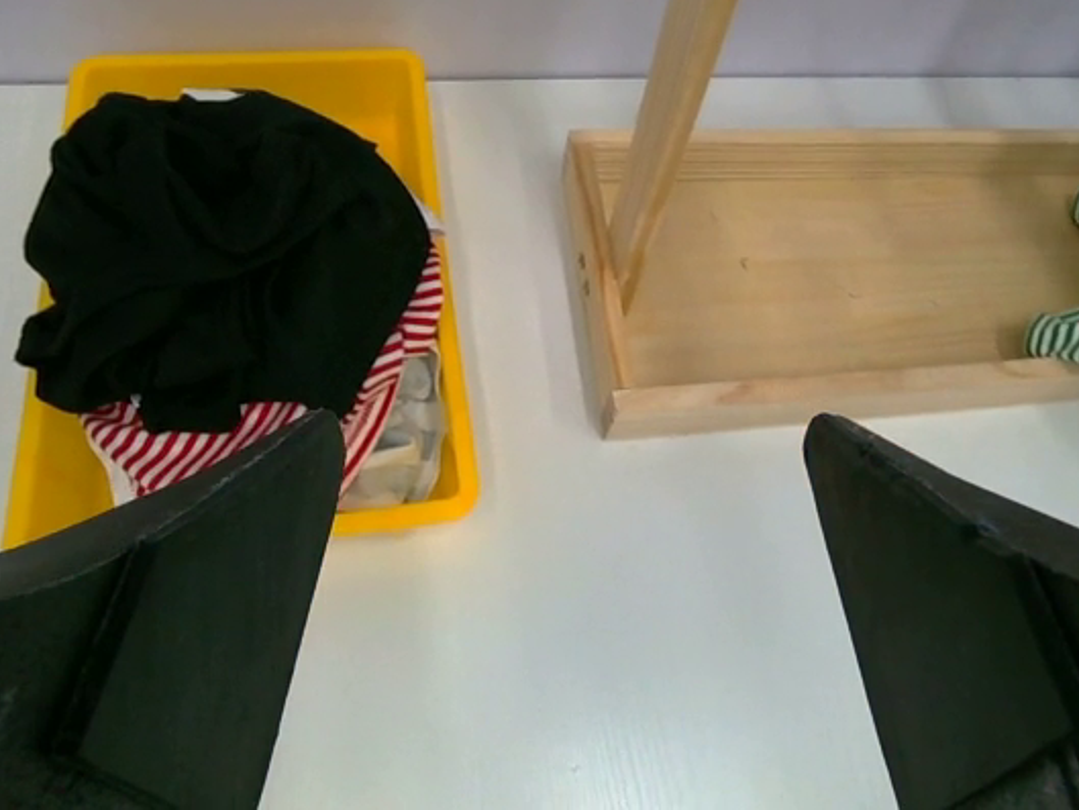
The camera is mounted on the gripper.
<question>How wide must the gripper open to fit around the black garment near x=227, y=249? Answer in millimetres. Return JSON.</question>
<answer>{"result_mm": 199}</answer>
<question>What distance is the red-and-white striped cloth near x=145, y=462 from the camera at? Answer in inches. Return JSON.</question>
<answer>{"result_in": 16.3}</answer>
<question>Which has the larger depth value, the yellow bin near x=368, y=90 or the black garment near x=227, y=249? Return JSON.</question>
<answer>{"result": "yellow bin"}</answer>
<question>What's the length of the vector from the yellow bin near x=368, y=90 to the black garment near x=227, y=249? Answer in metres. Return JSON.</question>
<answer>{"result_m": 0.293}</answer>
